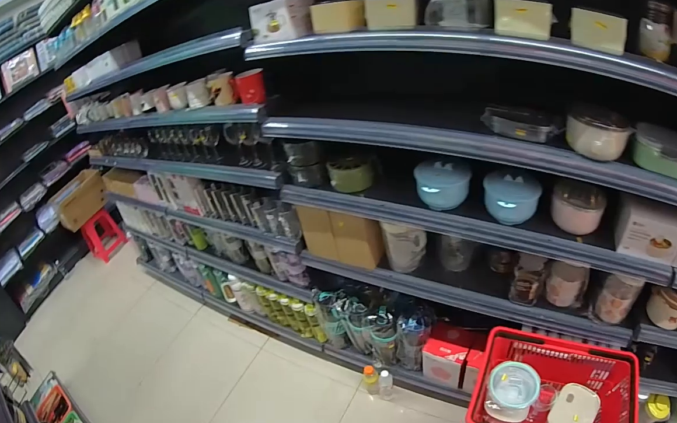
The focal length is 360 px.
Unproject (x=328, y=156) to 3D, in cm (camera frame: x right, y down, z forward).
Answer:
(-3.5, -17.4, 112.4)

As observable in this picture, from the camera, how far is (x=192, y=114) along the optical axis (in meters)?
1.22

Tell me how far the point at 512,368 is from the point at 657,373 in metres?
1.25

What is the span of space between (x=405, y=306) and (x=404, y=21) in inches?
39.34

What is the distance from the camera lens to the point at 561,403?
76.3 centimetres

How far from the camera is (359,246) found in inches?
46.30

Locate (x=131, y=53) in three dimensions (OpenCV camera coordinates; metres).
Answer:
(-1.022, -0.780, 1.411)

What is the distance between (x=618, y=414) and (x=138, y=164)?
7.562 ft

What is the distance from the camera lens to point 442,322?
140.6cm

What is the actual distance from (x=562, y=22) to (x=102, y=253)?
3.53 meters

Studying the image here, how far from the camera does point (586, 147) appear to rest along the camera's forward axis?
2.064 ft

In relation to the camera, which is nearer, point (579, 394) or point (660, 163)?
point (660, 163)

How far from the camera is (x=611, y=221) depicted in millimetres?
732

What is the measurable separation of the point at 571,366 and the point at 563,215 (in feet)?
1.61

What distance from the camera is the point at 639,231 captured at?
25.23 inches

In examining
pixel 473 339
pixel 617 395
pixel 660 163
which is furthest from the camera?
pixel 473 339

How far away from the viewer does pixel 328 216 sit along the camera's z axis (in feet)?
3.81

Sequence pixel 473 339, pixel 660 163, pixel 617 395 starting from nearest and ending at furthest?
pixel 660 163 → pixel 617 395 → pixel 473 339

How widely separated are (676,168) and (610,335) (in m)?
0.57

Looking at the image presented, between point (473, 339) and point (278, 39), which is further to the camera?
point (473, 339)

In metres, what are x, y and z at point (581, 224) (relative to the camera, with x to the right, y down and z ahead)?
(0.600, 0.019, 0.750)

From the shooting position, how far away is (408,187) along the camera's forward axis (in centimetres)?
102.4
